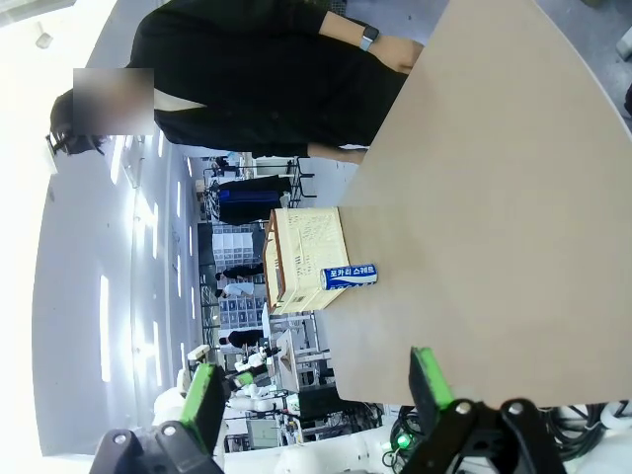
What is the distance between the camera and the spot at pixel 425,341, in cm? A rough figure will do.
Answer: ~66 centimetres
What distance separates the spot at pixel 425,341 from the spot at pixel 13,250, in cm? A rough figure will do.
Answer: ~262 centimetres
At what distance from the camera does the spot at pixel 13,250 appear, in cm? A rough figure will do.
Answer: ~182 centimetres
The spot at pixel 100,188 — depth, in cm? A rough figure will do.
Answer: ~324 centimetres
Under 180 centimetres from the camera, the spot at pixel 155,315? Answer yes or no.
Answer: No
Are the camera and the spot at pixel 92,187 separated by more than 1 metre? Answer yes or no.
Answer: Yes
